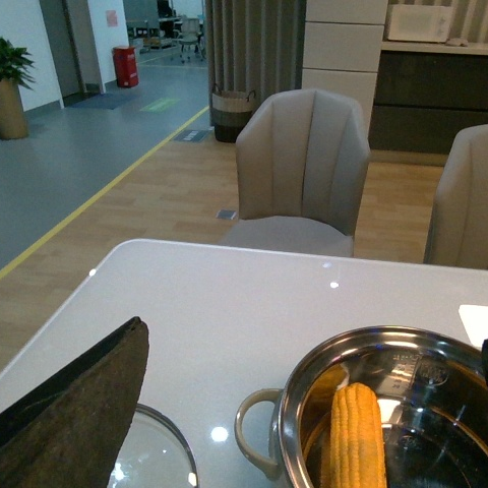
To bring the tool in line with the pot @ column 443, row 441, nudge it right.
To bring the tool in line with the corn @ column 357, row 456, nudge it right.
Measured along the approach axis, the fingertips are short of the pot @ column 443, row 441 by 17.6 centimeters.
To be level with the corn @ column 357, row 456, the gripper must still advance 12.3 centimeters.
